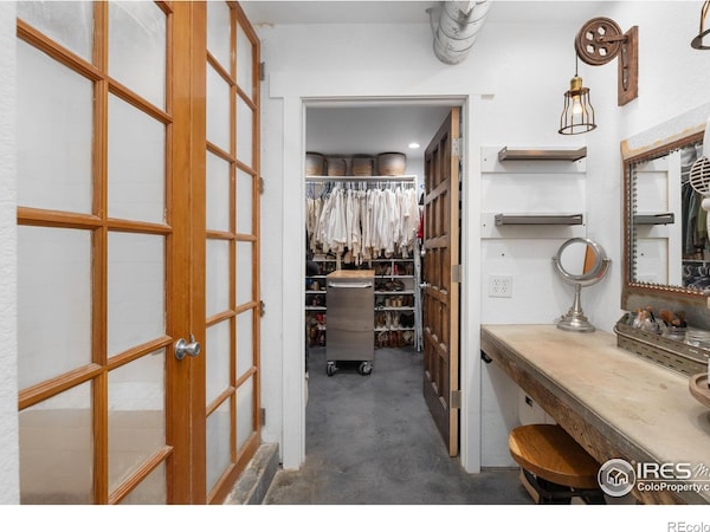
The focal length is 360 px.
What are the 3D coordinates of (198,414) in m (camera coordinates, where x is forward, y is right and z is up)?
(1.25, -0.54, -0.51)

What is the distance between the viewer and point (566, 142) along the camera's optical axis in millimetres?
1932

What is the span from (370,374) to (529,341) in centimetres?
230

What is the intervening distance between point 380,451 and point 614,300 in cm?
156

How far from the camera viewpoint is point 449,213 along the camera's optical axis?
7.10 ft

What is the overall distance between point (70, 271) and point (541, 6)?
2279 mm

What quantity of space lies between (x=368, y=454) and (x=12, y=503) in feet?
6.32

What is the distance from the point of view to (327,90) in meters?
1.94

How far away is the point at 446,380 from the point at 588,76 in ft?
6.16

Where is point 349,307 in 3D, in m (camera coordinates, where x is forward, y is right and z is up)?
(3.82, -0.05, -0.45)

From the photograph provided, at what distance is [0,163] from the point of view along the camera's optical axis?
0.50m

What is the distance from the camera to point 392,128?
3.69 meters

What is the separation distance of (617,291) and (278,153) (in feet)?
6.15

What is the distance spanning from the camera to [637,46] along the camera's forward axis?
1.55 m

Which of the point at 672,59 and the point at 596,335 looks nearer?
the point at 672,59

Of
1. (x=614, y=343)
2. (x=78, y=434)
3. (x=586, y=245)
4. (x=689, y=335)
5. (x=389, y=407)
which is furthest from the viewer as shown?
(x=389, y=407)

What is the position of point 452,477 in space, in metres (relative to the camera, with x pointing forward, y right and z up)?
(1.94, 0.54, -1.16)

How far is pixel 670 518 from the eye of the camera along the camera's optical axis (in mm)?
643

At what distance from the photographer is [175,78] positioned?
114 cm

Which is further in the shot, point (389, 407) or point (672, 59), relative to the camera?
point (389, 407)

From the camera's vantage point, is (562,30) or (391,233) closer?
(562,30)

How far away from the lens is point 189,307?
3.95 ft

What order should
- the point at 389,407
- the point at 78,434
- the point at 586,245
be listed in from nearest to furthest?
the point at 78,434
the point at 586,245
the point at 389,407
